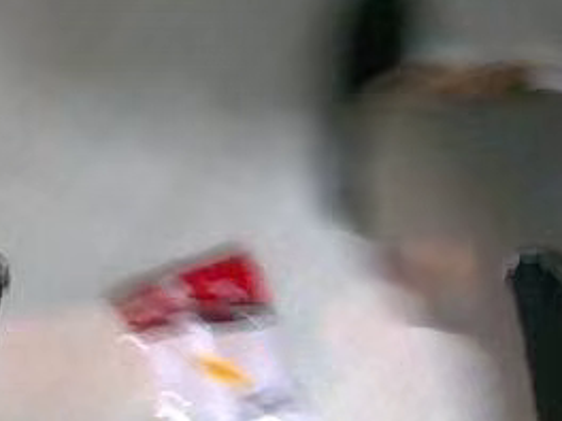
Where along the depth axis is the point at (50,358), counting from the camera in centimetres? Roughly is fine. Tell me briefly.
Depth: 67 cm.

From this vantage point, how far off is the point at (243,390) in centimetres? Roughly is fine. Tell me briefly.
It's 69 cm away.

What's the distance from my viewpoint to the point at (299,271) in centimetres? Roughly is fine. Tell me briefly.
It's roughly 67 cm from the lens.

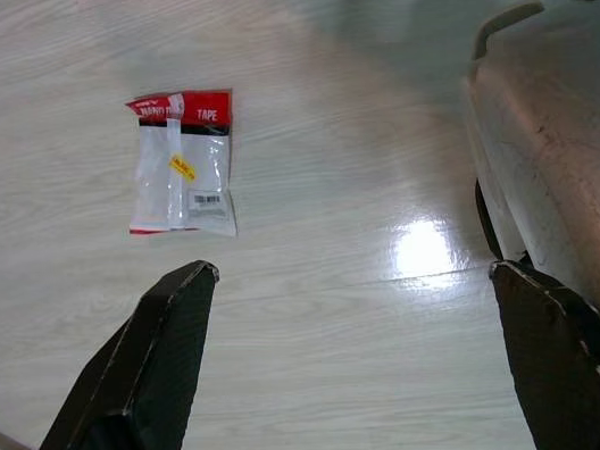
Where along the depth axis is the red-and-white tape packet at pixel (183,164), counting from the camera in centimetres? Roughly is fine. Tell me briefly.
Depth: 53 cm.

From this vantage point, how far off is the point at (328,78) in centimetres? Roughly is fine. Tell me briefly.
It's 49 cm away.

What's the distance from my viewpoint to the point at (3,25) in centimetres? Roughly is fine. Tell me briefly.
It's roughly 55 cm from the lens.

